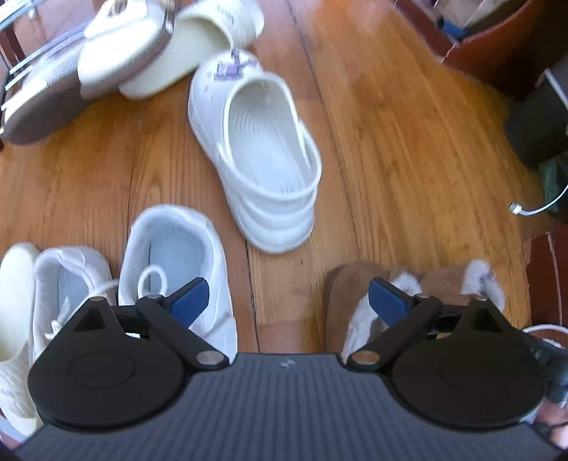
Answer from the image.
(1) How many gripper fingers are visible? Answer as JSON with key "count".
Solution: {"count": 2}
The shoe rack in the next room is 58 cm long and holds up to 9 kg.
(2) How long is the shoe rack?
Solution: The shoe rack is 58 cm long.
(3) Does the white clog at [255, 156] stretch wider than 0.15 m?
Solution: no
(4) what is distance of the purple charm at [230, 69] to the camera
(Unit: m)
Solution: 0.272 m
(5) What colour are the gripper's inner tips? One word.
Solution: Blue
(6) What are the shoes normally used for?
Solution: Wearing on the feet
